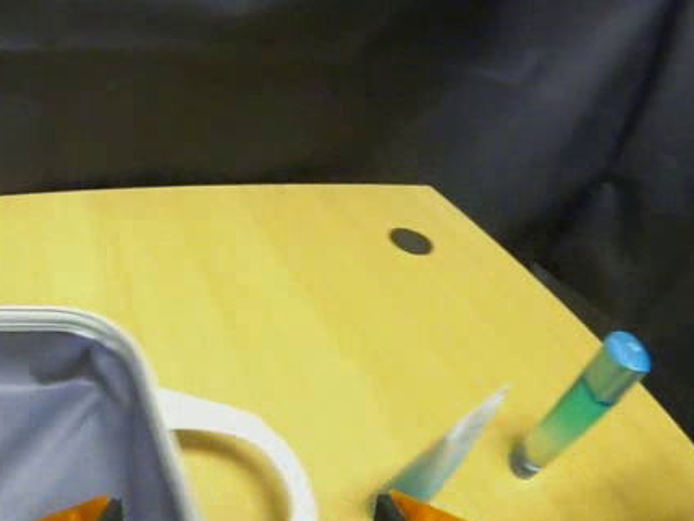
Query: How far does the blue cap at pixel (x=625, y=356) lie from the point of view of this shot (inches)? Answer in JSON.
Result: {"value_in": 10.5}
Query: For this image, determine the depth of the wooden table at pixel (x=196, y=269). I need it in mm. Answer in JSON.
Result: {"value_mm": 425}
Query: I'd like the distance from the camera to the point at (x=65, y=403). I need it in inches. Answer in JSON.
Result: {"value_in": 10.0}
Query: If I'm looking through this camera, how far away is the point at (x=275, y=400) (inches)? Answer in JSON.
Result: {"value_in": 13.1}
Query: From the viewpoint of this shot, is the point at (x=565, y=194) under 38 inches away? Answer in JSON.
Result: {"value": true}
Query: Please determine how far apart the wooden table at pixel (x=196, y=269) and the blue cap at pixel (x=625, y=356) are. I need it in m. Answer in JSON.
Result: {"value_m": 0.339}
